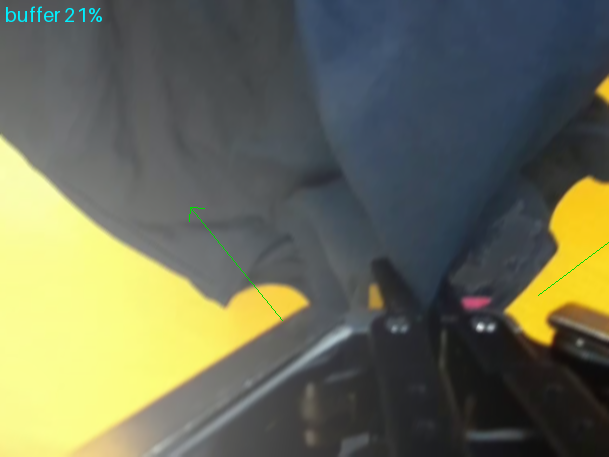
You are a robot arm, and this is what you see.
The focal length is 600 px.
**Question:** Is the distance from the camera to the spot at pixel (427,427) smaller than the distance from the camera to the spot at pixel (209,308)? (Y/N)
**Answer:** Y.

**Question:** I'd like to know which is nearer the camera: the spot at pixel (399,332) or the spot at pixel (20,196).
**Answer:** The spot at pixel (399,332).

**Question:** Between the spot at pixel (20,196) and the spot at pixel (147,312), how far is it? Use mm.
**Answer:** 104 mm.

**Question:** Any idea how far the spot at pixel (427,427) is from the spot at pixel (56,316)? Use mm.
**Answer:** 357 mm.

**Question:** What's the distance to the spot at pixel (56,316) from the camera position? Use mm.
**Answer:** 395 mm.

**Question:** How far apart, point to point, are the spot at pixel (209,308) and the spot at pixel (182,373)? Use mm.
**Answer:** 58 mm.

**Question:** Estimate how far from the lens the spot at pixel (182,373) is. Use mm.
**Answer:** 411 mm.

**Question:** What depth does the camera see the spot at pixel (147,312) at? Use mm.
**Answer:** 391 mm.

